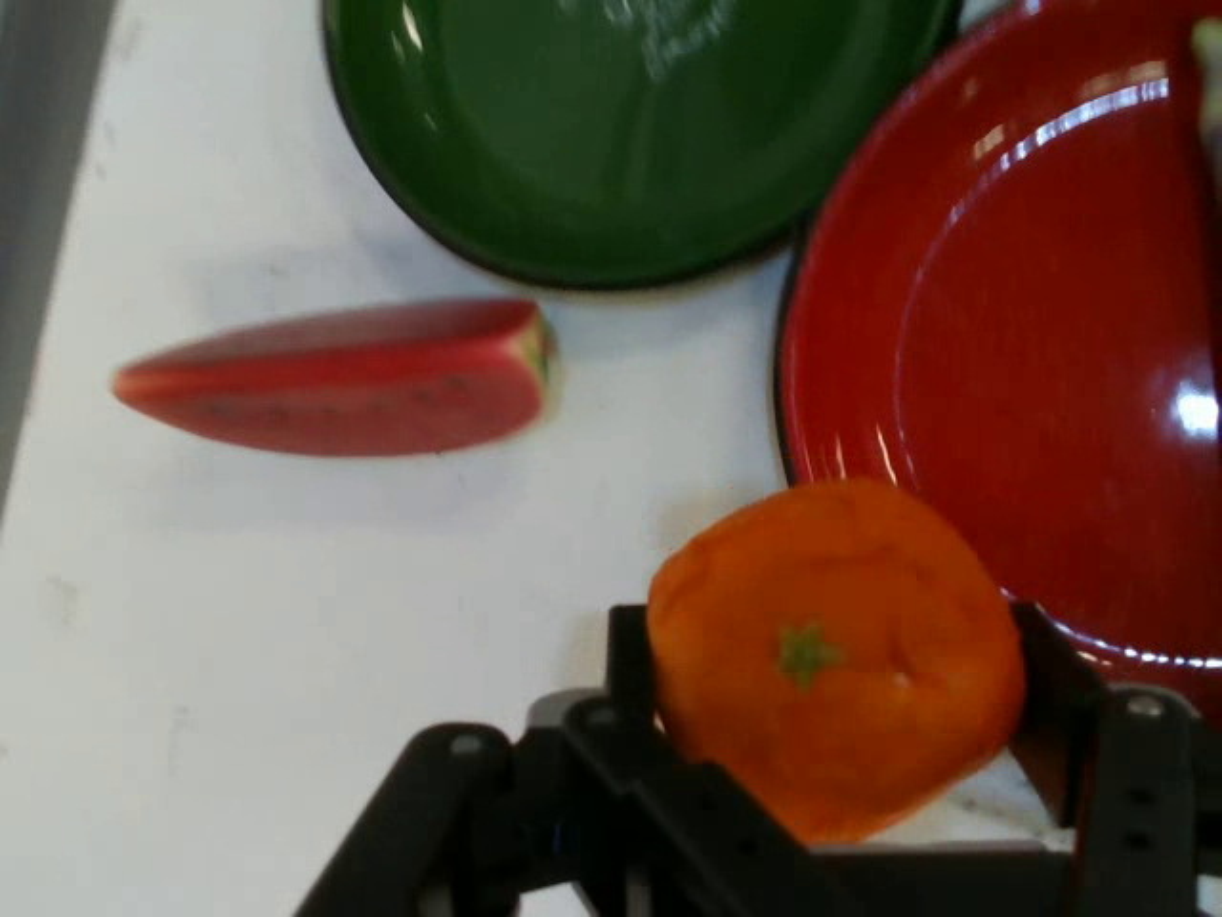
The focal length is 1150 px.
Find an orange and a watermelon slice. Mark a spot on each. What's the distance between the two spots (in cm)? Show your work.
Orange: pixel (835, 660), depth ≈ 15.1 cm
Watermelon slice: pixel (342, 377), depth ≈ 36.4 cm
Gap in the image plane ≈ 12.5 cm
Depth gap = 36.4 - 15.1 = 21.3 cm
Straight-line distance = √(gap in the image plane² + depth gap²) = √(12.5² + 21.3²) = 24.7 cm
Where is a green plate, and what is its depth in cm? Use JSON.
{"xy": [554, 155], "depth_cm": 41.5}
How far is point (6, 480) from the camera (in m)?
0.490
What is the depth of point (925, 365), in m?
0.372
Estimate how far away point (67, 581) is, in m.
0.479
